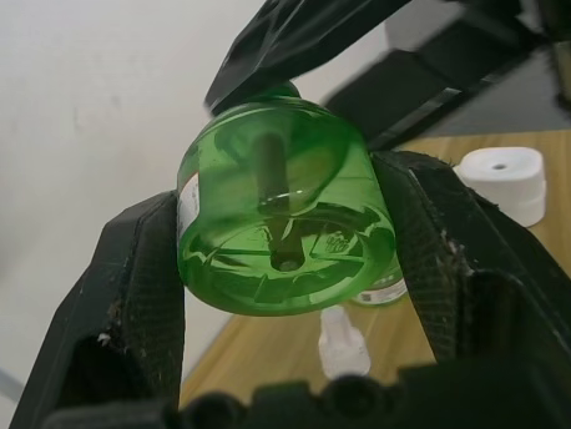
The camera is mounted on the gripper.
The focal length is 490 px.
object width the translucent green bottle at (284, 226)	4 cm
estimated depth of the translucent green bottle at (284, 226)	9 cm
